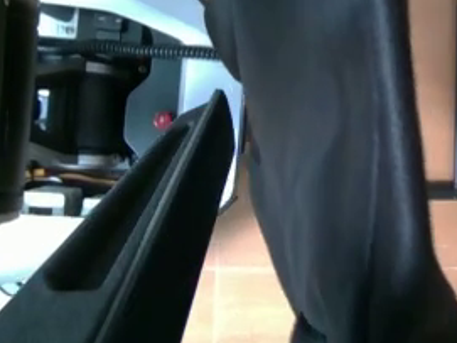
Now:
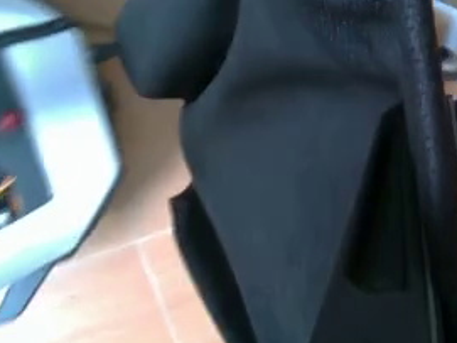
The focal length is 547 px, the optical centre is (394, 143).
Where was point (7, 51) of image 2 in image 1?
[184, 62]
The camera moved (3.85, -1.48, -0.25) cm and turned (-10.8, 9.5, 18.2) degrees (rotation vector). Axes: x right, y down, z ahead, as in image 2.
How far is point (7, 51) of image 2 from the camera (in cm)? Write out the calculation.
In image 1: (184, 62)
Lens distortion: too large to triangulate
Depth by eye ≈ 78.5 cm
